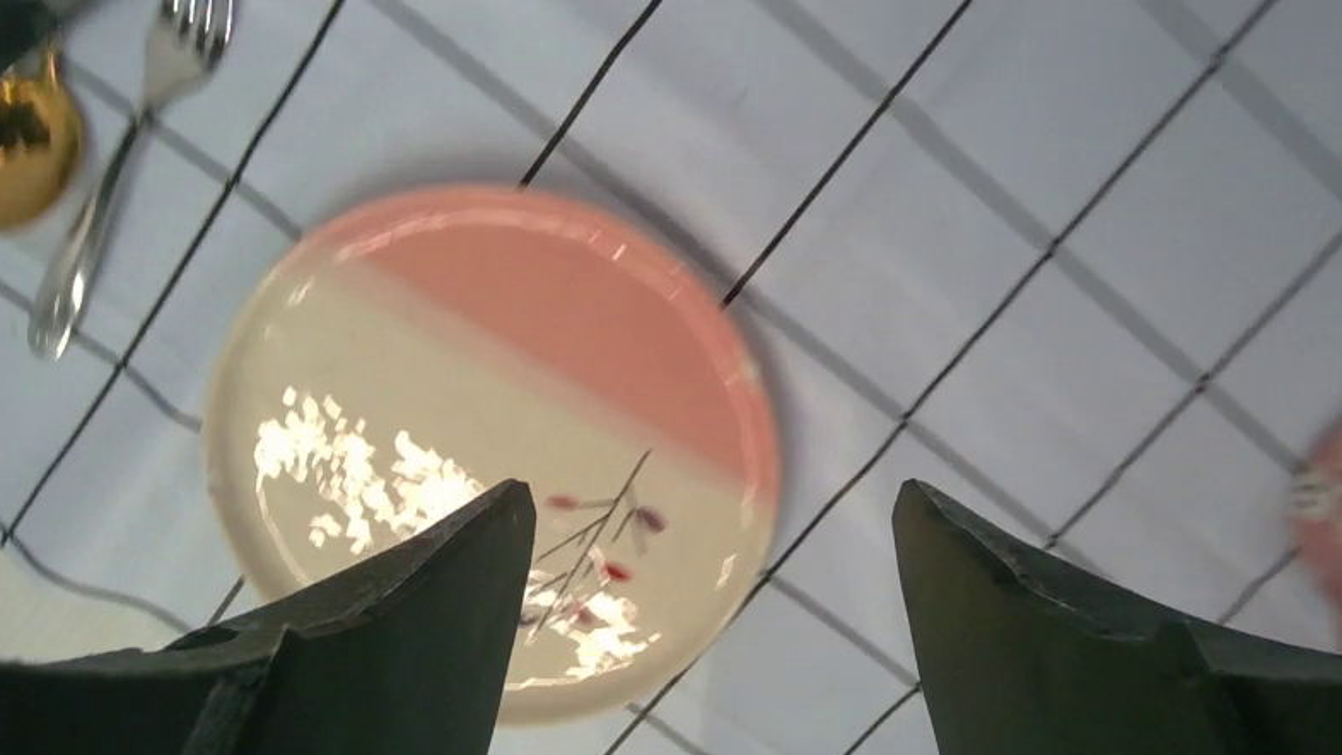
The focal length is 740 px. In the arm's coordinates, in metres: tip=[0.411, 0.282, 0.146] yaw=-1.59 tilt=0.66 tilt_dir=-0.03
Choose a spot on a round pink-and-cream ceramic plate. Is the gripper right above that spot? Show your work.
Round pink-and-cream ceramic plate: at (478, 342)
Going straight down, the gripper lands at: (714, 376)
Offset right in the picture ≈ -0.085 m
Offset up in the picture ≈ 0.012 m
Picture right, in the arm's axes = (cos(yaw), sin(yaw)) = (cos(-1.59), sin(-1.59)) = (-0.019, -1.000)
Picture up, in the arm's axes = (-sin(yaw), cos(yaw)) = (1.000, -0.019)
Move = offset right × picture right + offset up × picture up = -0.085 × (-0.019, -1.000) + 0.012 × (1.000, -0.019) = (0.014, 0.085) m
Goal = tip + move = (0.411, 0.282) + (0.014, 0.085) = (0.425, 0.367) m
Length of the move = √(0.014² + 0.085²) = 0.086 m
Lined up (within 0.02 m)? 0.086 ≥ 0.02, so no
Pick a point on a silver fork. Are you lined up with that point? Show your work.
Silver fork: at (186, 43)
Going straight down, the gripper lands at: (714, 376)
Offset right in the picture ≈ -0.178 m
Offset up in the picture ≈ 0.113 m
Picture right, in the arm's axes = (cos(yaw), sin(yaw)) = (cos(-1.59), sin(-1.59)) = (-0.019, -1.000)
Picture up, in the arm's axes = (-sin(yaw), cos(yaw)) = (1.000, -0.019)
Move = offset right × picture right + offset up × picture up = -0.178 × (-0.019, -1.000) + 0.113 × (1.000, -0.019) = (0.116, 0.176) m
Goal = tip + move = (0.411, 0.282) + (0.116, 0.176) = (0.527, 0.458) m
Length of the move = √(0.116² + 0.176²) = 0.211 m
Lined up (within 0.02 m)? 0.211 ≥ 0.02, so no
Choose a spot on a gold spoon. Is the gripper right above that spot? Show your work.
Gold spoon: at (36, 111)
Going straight down, the gripper lands at: (714, 376)
Offset right in the picture ≈ -0.228 m
Offset up in the picture ≈ 0.090 m
Picture right, in the arm's axes = (cos(yaw), sin(yaw)) = (cos(-1.59), sin(-1.59)) = (-0.019, -1.000)
Picture up, in the arm's axes = (-sin(yaw), cos(yaw)) = (1.000, -0.019)
Move = offset right × picture right + offset up × picture up = -0.228 × (-0.019, -1.000) + 0.090 × (1.000, -0.019) = (0.094, 0.226) m
Goal = tip + move = (0.411, 0.282) + (0.094, 0.226) = (0.505, 0.508) m
Length of the move = √(0.094² + 0.226²) = 0.245 m
Lined up (within 0.02 m)? 0.245 ≥ 0.02, so no
